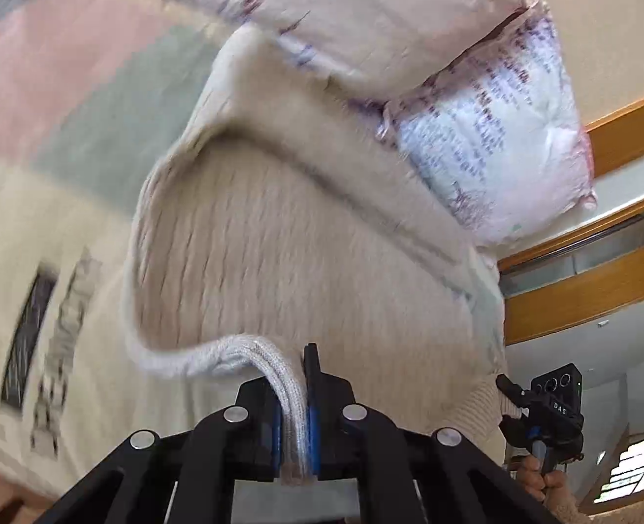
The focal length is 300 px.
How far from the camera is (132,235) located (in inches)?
4.92

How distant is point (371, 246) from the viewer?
277 millimetres

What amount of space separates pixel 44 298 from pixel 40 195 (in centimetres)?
5.5

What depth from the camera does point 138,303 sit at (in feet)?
0.39

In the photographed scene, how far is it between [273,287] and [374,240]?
0.14m

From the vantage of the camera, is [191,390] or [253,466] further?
[191,390]

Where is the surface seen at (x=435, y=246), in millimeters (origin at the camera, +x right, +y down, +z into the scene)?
(147, -21, 372)

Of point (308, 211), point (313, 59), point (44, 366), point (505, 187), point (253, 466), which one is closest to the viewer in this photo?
point (253, 466)

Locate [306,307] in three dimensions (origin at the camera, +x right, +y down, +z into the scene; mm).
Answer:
(-10, 29, 194)

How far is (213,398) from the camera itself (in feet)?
0.43

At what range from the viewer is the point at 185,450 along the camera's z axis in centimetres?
5.7

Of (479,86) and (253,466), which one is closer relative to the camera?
(253,466)

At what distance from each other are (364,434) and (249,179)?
6.81 inches

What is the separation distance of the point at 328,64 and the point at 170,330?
0.36 m

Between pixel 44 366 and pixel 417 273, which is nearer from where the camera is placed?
pixel 44 366

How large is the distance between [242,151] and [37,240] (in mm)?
147

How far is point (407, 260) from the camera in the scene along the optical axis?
32.3cm

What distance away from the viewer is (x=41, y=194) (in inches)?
4.04

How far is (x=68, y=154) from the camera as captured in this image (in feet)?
0.39

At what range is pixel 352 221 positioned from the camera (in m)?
0.27

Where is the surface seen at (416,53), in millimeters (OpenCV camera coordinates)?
(126, -265, 306)

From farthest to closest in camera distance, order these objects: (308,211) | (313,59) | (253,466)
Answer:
(313,59) → (308,211) → (253,466)

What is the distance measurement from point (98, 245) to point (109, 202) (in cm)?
2.6
